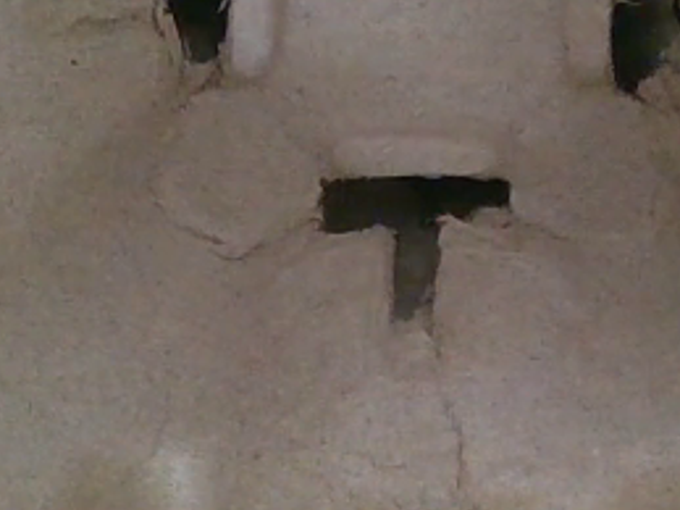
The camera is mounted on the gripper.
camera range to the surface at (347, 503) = 88 millimetres
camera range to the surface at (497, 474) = 88 millimetres
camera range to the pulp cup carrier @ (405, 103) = 114 millimetres
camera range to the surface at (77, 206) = 98 millimetres
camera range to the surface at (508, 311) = 102 millimetres
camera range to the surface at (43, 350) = 94 millimetres
